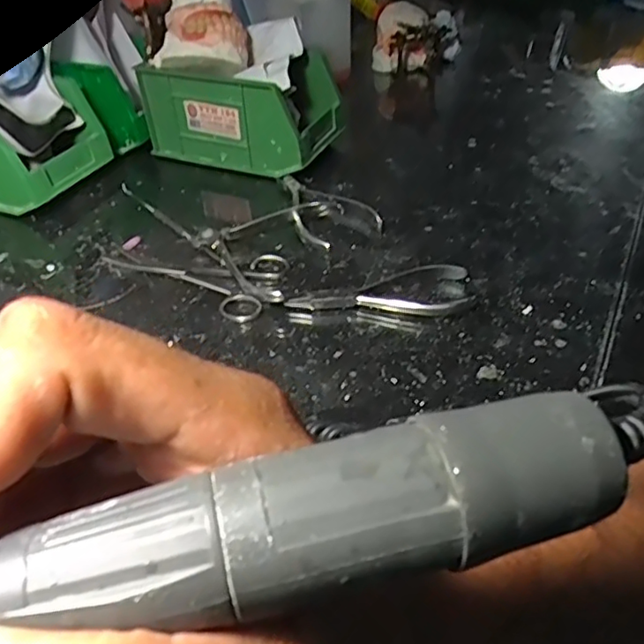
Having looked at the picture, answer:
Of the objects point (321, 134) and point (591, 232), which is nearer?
point (591, 232)

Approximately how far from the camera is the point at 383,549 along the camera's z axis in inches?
3.87

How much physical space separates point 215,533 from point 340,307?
0.312 metres

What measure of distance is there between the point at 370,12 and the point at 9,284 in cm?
77.1

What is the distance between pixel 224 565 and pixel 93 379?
37 mm

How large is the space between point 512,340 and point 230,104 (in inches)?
12.95

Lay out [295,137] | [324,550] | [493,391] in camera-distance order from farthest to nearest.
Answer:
[295,137]
[493,391]
[324,550]

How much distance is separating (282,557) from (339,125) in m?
0.543

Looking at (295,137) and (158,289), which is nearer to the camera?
(158,289)

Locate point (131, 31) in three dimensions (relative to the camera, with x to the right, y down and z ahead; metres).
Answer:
(-0.199, -0.304, 0.621)

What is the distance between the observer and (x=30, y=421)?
96 millimetres

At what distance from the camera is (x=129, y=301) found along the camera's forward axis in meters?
0.419

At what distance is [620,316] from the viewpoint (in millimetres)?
390

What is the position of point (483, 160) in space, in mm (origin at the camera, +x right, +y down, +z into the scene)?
(155, -155, 569)

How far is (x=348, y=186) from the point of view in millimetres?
536

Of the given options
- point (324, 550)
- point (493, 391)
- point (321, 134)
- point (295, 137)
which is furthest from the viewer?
point (321, 134)

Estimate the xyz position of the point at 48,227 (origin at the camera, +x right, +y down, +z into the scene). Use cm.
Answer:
(-23.3, -8.1, 50.4)

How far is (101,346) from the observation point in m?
0.101

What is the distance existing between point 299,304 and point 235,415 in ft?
0.955

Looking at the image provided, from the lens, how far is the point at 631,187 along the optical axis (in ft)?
1.687

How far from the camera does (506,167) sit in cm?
55.3

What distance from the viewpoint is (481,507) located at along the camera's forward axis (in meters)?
0.100
